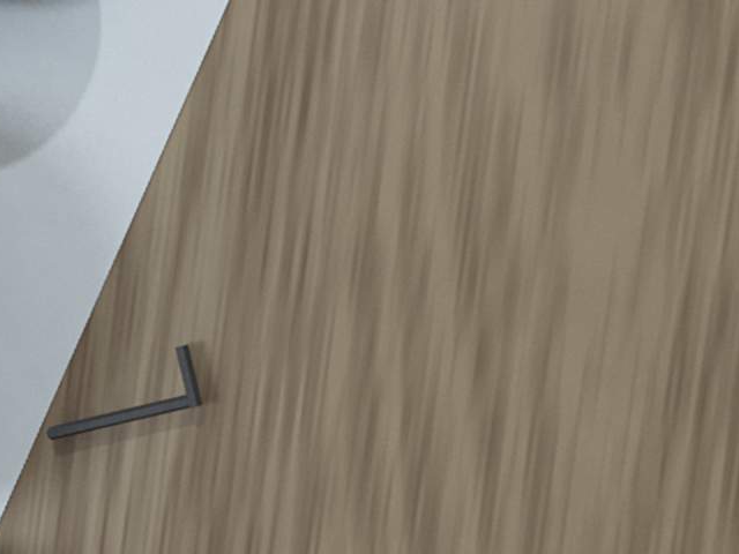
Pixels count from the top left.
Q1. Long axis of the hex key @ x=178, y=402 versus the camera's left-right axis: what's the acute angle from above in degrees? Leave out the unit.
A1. 14

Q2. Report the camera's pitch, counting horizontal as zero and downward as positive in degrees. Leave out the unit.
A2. 84

